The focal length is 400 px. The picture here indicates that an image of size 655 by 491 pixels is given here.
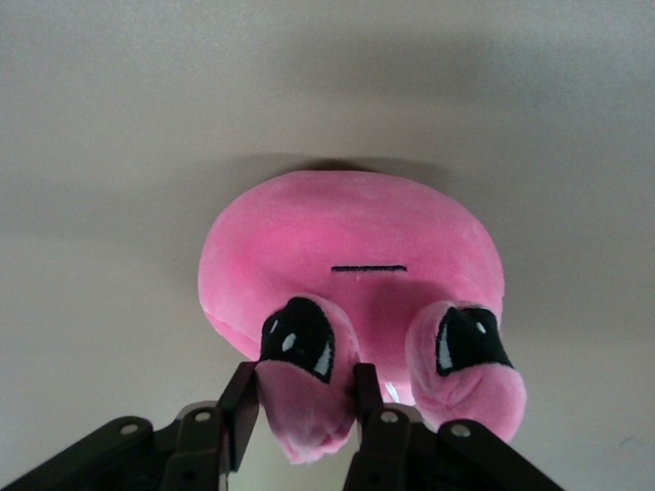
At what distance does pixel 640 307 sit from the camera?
0.36 meters

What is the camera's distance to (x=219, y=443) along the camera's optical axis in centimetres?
10.3

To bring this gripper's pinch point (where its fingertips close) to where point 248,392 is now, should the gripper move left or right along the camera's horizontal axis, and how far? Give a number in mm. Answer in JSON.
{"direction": "left", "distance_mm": 19}

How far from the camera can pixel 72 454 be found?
0.10m

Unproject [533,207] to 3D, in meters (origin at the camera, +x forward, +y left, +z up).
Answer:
(0.312, -0.161, 0.034)

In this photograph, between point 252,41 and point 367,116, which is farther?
point 367,116

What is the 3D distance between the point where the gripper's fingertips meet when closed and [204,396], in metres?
0.27

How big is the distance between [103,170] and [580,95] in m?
0.34

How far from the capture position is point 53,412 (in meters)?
0.40

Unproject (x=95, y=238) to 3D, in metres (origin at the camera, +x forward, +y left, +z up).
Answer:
(0.310, 0.185, 0.009)

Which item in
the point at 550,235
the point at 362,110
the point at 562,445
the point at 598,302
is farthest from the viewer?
the point at 562,445

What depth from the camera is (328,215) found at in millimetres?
198

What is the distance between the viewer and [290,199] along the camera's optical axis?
215 millimetres

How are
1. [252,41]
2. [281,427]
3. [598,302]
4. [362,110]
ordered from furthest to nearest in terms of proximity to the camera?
[598,302], [362,110], [252,41], [281,427]

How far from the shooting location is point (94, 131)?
271mm

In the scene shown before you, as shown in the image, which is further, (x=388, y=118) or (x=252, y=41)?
(x=388, y=118)

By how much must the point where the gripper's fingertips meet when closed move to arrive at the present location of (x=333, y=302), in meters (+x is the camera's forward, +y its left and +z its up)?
(0.018, -0.011, 0.038)

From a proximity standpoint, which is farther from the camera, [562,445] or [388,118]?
[562,445]

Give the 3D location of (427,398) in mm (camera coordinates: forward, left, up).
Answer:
(156, -38, -59)

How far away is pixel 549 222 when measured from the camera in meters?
0.32

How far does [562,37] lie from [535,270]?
180 mm

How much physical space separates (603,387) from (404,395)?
345 millimetres

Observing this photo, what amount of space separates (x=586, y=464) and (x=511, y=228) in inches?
14.21

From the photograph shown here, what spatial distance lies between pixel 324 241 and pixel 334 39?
0.14 meters

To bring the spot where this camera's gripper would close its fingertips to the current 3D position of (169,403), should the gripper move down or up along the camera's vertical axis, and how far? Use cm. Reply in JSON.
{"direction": "down", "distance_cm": 9.4}

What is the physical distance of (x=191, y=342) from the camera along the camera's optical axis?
363mm

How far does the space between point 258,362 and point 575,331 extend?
346mm
